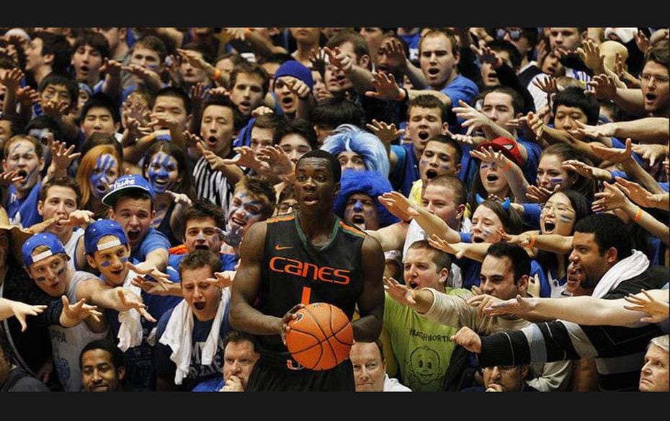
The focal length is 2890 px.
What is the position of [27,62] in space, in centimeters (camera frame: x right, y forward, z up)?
(-239, 2251, 115)

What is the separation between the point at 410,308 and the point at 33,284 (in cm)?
237

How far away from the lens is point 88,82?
22.4m

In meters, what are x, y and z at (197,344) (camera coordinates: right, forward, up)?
(-0.80, 16.80, -0.78)

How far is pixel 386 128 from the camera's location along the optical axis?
18687mm

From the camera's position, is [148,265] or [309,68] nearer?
[148,265]

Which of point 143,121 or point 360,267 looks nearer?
point 360,267

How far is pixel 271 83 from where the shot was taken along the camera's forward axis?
69.1 ft

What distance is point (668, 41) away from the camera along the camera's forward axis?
1831 cm

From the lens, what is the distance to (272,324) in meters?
14.4

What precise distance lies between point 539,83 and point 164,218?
102 inches

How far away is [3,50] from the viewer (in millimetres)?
22315

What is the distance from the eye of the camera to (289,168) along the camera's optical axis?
1832 cm

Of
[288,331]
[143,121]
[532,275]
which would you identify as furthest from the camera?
[143,121]

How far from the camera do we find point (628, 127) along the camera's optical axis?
17.7 metres

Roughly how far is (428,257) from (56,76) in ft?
18.2

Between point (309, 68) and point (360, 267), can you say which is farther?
point (309, 68)

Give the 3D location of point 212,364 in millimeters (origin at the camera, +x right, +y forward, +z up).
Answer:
(-713, 16782, -892)

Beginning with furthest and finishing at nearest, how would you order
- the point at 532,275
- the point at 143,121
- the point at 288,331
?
the point at 143,121
the point at 532,275
the point at 288,331

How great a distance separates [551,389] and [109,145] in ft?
14.2

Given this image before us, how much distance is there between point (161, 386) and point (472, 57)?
4.42 m

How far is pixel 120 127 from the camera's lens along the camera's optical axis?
820 inches

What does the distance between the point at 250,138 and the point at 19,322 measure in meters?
2.76
